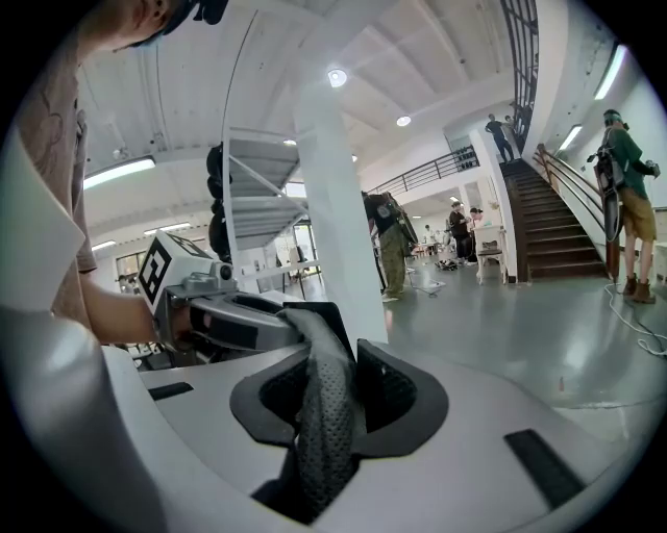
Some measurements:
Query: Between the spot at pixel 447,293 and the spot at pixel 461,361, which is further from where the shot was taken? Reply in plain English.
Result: The spot at pixel 447,293 is deeper.
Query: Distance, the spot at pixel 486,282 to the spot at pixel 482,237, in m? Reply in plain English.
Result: Approximately 0.67 metres.
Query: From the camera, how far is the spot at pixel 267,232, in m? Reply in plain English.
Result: The spot at pixel 267,232 sits about 1.59 metres away.
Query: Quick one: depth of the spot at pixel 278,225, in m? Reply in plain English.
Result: Estimated at 1.45 metres.
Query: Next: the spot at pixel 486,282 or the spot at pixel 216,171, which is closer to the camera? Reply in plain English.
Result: The spot at pixel 216,171, it seems.
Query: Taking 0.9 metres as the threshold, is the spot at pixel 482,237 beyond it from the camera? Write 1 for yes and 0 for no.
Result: 1
